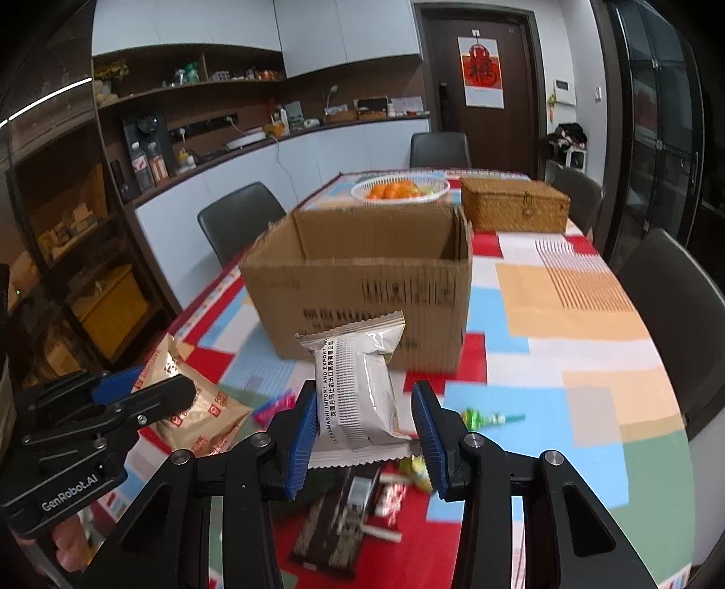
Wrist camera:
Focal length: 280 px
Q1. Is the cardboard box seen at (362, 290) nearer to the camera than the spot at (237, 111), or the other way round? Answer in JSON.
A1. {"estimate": "cardboard box seen at (362, 290)"}

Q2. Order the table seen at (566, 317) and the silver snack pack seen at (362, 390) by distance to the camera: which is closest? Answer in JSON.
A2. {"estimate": "silver snack pack"}

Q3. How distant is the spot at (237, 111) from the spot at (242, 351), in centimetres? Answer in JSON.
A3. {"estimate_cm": 204.3}

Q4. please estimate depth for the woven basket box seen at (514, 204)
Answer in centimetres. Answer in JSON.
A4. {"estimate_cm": 51.5}

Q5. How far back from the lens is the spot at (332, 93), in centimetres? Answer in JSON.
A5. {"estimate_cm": 176.5}

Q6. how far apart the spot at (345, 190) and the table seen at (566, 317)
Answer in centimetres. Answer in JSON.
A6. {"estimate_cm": 87.6}

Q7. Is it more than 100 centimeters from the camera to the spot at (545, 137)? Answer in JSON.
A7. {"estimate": true}

